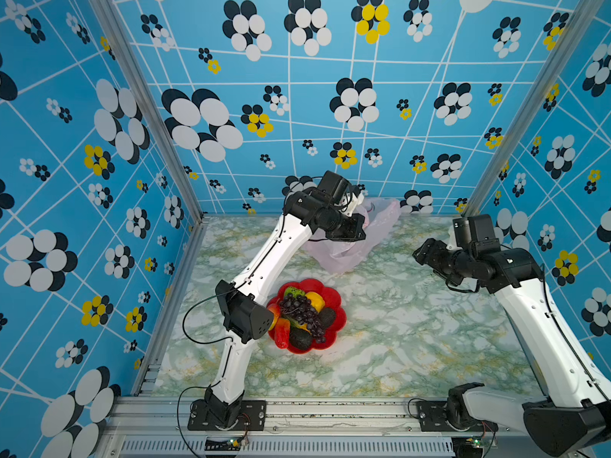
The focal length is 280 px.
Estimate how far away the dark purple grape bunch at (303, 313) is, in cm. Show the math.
Endpoints: (283, 297), (323, 329)
Real size ~ 15.5 cm
Apparent size = sqrt((323 - 283)**2 + (329 - 297)**2) = 51 px
Distance = focal length * real size / apparent size = 280 * 15.5 / 51 = 85.1 cm
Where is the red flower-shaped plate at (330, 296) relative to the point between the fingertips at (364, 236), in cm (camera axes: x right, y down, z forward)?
-8.6, 19.7, 15.3
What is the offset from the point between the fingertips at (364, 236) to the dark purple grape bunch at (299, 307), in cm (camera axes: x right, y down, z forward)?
-18.6, 21.1, 6.8
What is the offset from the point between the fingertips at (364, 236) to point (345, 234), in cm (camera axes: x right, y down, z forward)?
-6.3, -0.4, -8.0
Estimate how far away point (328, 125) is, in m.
0.955
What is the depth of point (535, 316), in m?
0.430
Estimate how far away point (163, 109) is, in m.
0.908
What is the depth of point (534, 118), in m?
0.885
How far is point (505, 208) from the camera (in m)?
1.027
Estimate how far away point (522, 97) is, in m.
0.876
